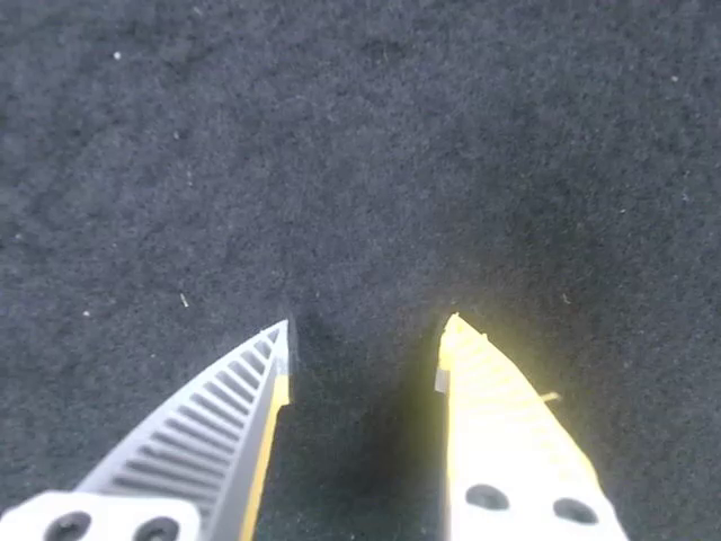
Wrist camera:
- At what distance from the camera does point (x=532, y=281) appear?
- 5.0 inches
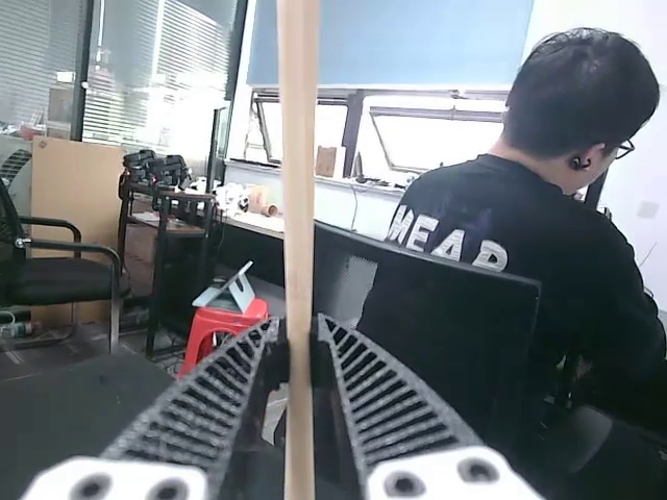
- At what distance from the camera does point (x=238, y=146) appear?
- 80.5 inches
